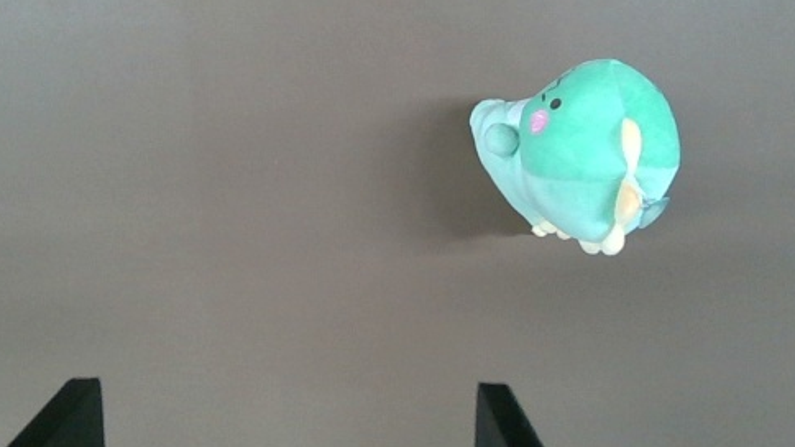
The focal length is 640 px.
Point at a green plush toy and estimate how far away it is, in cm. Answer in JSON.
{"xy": [583, 155], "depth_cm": 41.0}
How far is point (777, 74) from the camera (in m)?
0.577
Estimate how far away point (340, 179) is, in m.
0.589
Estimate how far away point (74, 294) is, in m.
0.605
